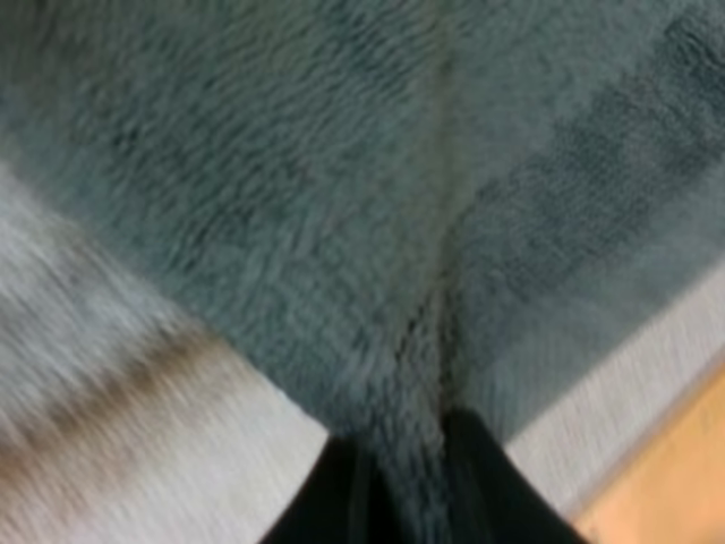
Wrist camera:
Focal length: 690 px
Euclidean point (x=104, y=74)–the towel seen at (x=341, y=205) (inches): 1.5
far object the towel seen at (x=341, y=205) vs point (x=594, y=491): point (x=594, y=491)
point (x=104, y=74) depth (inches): 3.7
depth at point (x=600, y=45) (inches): 5.4
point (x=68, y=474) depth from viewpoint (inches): 4.1
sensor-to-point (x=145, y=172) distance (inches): 3.9
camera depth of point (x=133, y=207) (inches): 3.9
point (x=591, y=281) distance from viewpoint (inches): 5.8
